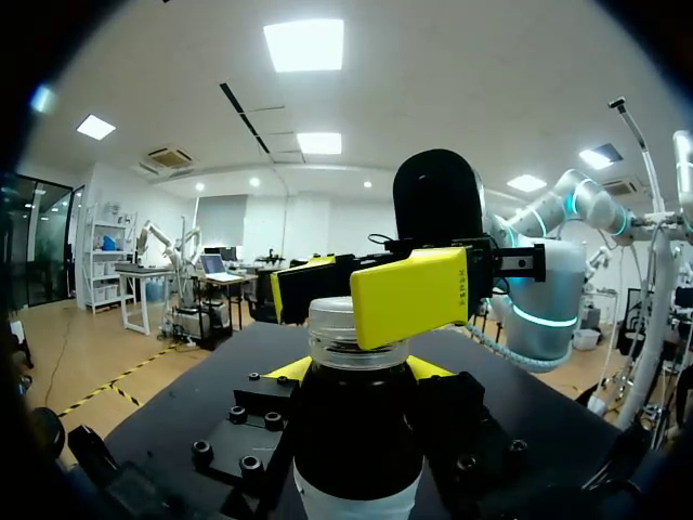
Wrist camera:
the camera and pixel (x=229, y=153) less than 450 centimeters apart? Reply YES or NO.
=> YES
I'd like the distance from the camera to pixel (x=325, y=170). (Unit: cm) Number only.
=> 337.5
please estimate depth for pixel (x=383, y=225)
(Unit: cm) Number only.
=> 458.7
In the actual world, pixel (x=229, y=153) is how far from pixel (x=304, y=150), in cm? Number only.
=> 115.6
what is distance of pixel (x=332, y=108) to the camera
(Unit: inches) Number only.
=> 73.9
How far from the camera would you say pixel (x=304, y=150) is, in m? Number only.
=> 2.662
